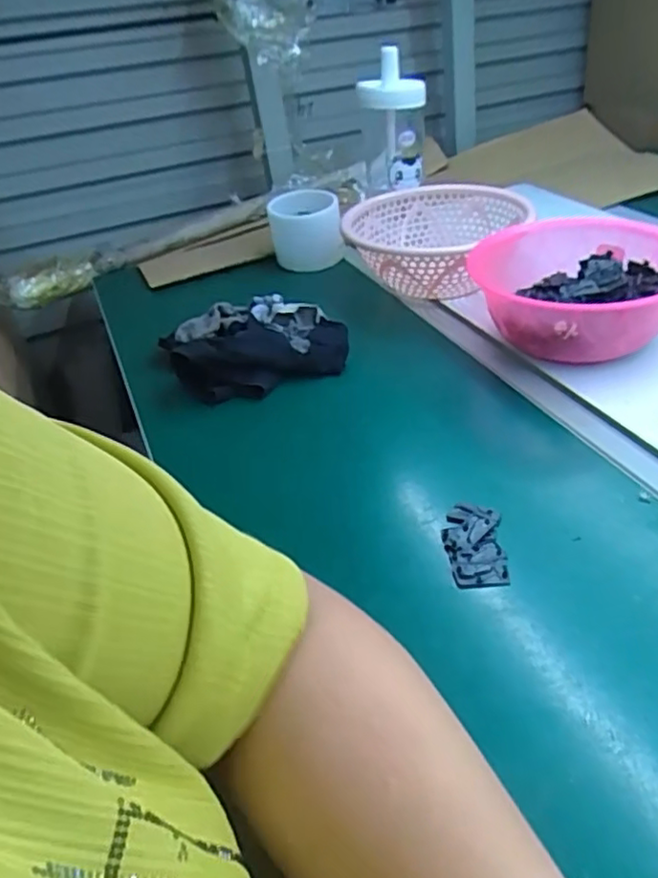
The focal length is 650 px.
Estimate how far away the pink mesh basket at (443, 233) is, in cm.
71.5
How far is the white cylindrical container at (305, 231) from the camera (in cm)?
81.6
